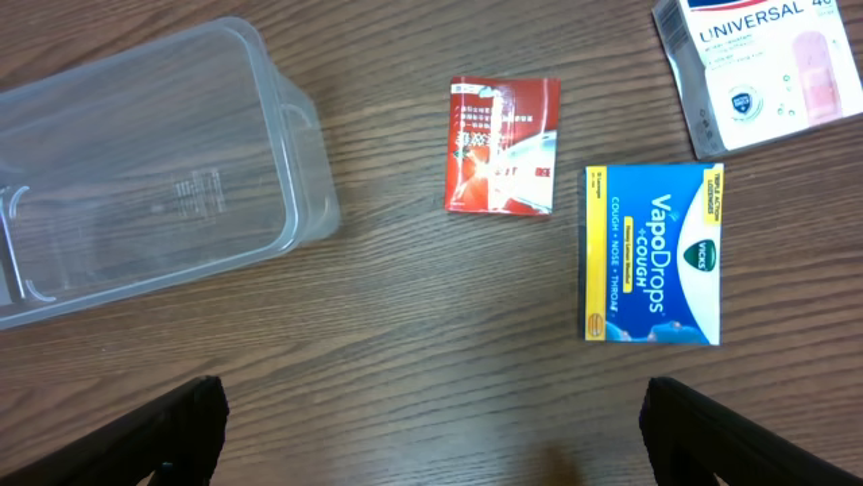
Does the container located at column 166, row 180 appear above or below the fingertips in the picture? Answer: above
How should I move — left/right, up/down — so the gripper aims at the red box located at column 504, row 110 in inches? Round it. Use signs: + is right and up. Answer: [2, 1]
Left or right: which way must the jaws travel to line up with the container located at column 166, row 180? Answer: left
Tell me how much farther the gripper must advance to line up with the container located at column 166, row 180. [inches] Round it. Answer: 11
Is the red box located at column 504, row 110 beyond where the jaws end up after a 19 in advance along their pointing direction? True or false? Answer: false
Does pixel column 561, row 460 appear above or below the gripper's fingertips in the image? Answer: below
